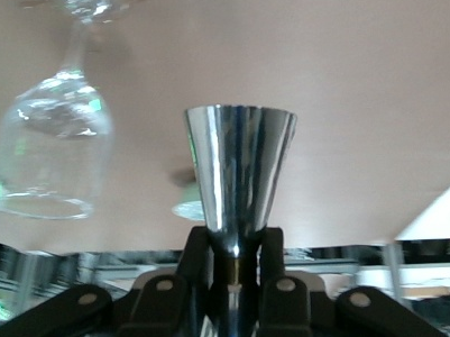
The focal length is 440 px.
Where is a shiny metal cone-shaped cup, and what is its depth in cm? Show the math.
Position in the image: (238, 142)
Edge pixels: (240, 106), (240, 255)
Apparent size = 255 - 106 = 149 px
Actual size ≈ 4.6 cm
Depth = focal length * actual size / apparent size = 440 * 4.6 / 149 = 13.6 cm
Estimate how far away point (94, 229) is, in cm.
116.7
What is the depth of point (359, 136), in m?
0.680
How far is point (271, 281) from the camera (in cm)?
12.0
